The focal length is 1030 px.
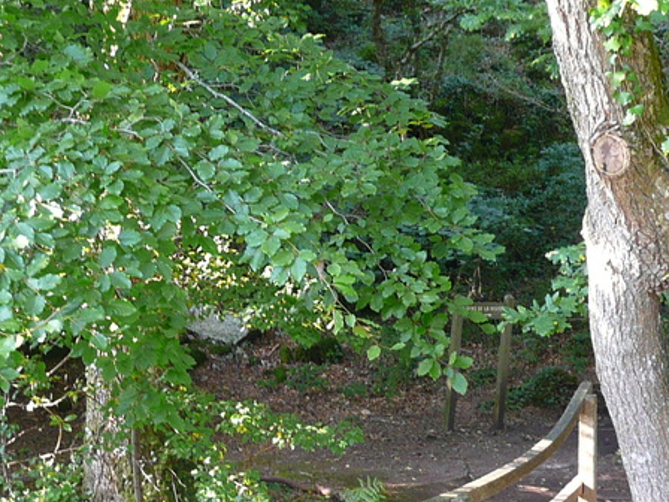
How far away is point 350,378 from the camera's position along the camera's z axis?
11.9 meters

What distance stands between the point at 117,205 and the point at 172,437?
10.6 ft

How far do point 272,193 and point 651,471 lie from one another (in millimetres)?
2001

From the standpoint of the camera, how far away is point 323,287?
2.85 m

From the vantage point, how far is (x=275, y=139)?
3.23m

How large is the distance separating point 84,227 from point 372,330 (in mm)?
1038

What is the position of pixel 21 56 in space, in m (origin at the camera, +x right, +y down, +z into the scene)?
(-1.07, -0.66, 3.48)

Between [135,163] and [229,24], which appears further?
[229,24]

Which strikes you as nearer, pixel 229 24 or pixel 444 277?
pixel 444 277

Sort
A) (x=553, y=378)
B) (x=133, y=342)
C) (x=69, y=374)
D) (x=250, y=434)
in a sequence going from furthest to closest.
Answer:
(x=553, y=378) → (x=69, y=374) → (x=250, y=434) → (x=133, y=342)

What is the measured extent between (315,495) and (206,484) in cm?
277

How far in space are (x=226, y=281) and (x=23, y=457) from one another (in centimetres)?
285

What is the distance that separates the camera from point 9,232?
247 cm

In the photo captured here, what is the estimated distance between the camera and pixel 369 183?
10.0 feet

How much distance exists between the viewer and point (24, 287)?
2.42 meters

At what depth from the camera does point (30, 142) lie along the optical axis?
8.67ft

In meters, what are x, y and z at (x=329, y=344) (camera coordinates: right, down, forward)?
(-0.08, 1.09, 11.97)

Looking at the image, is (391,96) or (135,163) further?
(391,96)

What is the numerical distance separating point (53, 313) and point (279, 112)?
115 cm

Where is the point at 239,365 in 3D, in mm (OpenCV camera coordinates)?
(-1102, 1314, 11776)

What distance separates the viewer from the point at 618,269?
3696mm

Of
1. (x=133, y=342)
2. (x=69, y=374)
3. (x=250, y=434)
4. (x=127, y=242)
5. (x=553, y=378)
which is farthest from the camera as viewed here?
(x=553, y=378)

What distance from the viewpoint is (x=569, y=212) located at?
12440 millimetres
